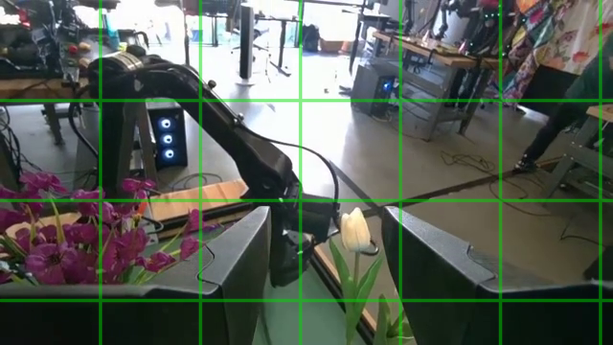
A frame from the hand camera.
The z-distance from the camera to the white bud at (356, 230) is 34.6 centimetres.
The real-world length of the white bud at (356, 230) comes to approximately 4.4 centimetres.
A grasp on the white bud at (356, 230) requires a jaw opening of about 3.0 centimetres.
